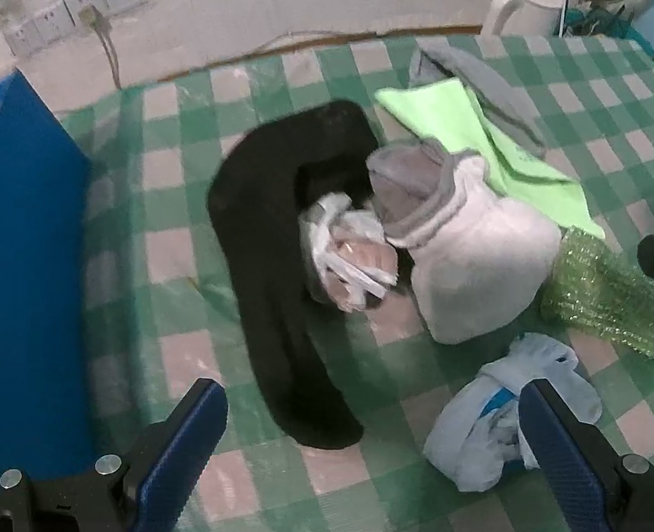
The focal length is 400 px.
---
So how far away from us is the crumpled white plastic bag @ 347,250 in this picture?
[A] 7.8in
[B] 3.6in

[A]

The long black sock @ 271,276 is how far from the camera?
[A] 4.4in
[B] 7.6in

[B]

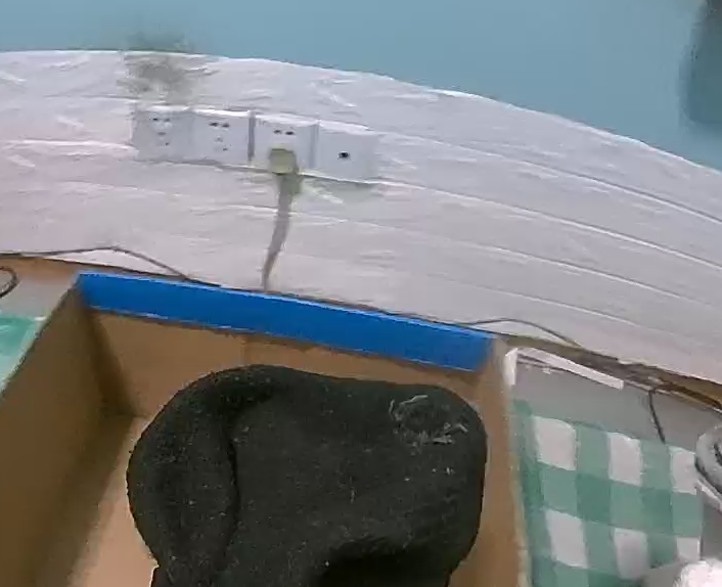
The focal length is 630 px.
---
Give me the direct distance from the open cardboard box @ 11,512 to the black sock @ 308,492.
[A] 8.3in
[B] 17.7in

[A]

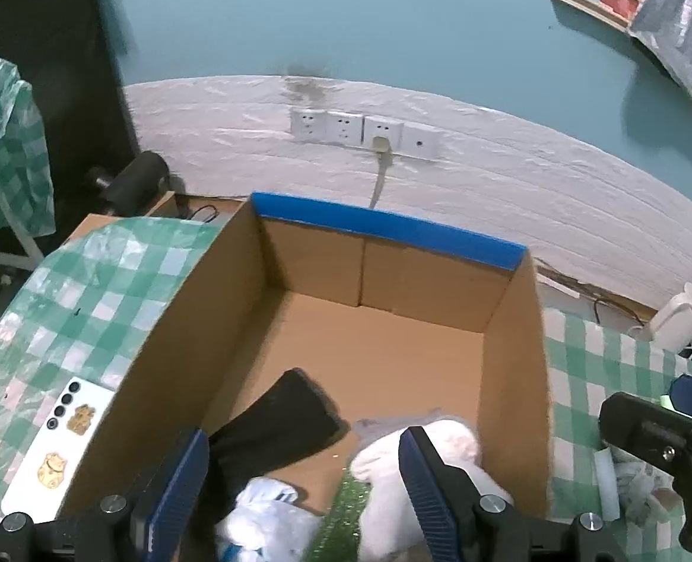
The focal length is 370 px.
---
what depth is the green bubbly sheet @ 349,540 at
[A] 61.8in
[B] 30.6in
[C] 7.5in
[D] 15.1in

[C]

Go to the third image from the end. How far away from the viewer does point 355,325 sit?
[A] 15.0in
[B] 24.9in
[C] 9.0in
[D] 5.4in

[C]

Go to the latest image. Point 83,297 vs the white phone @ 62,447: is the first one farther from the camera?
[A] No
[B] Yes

[B]

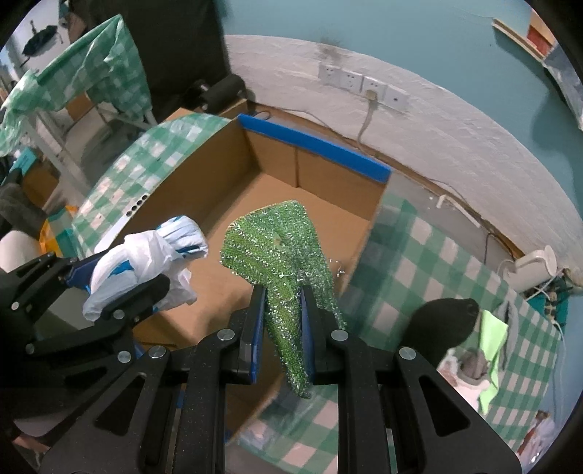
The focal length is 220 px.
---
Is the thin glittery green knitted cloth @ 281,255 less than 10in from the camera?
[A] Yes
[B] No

[A]

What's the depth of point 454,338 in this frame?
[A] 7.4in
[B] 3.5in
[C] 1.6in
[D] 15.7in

[A]

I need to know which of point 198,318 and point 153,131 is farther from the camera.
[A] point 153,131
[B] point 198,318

[A]

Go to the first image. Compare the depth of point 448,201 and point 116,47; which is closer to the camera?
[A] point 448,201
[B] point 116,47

[A]

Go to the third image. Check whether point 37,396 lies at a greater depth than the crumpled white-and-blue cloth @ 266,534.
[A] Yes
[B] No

[A]

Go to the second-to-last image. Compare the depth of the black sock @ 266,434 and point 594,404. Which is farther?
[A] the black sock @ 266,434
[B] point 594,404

[B]

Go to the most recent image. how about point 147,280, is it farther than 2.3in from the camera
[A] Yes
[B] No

[A]

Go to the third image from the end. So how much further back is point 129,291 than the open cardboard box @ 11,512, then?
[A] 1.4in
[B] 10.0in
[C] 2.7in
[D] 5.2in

[C]

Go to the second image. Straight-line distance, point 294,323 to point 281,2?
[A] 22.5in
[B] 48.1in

[A]

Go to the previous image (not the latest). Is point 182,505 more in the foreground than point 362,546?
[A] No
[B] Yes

[B]

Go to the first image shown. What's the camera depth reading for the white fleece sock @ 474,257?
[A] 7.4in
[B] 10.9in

[A]

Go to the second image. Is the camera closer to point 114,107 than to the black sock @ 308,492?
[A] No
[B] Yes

[A]

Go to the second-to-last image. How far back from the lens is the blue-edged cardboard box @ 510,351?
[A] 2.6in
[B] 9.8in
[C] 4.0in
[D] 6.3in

[B]

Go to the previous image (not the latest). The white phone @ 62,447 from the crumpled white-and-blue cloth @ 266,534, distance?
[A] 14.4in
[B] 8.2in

[B]

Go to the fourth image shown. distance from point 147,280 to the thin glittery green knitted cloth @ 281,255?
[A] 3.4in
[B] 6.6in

[A]

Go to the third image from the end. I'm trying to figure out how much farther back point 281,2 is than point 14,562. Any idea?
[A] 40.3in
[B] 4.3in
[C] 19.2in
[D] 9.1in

[C]

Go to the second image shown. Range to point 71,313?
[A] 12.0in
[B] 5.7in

[A]

